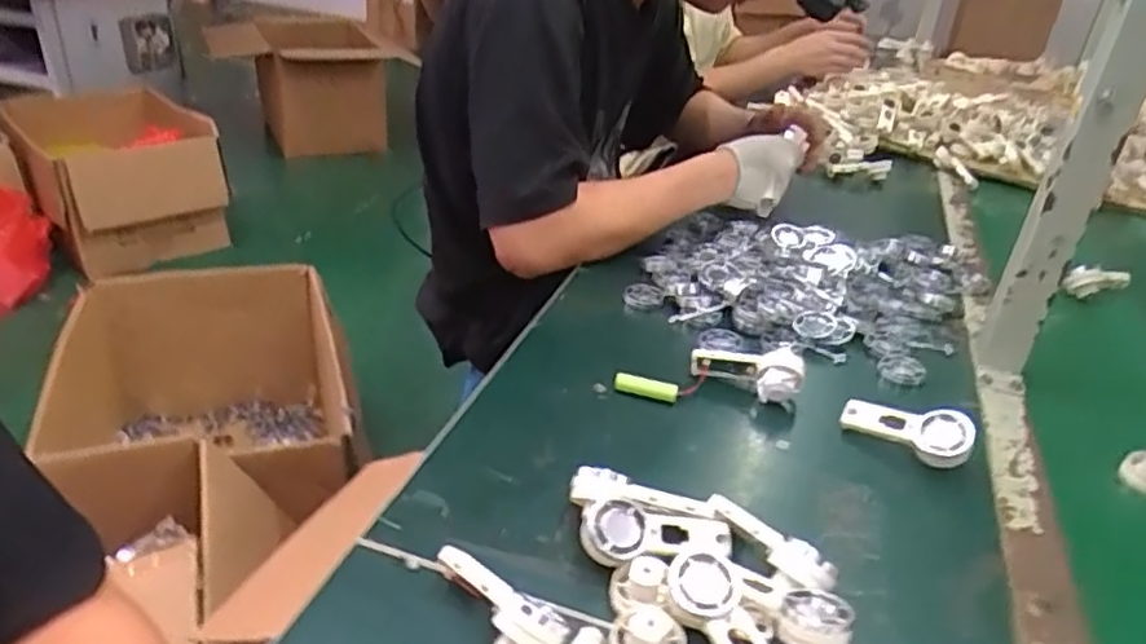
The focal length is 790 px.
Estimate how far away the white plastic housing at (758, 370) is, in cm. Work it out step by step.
Edges: (691, 375), (804, 373)
Actual size ≈ 9.7 cm
Size in the image = √((804 − 691)² + (375 − 373)²) = 113 px
Depth = focal length × actual size ÷ size in the image = 790 × 9.7 ÷ 113 = 67.8 cm
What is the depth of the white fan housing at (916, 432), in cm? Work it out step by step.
Edges: (838, 421), (975, 441)
Actual size ≈ 10.9 cm
Size in the image = √((975 − 838)² + (441 − 421)²) = 138 px
Depth = focal length × actual size ÷ size in the image = 790 × 10.9 ÷ 138 = 62.4 cm
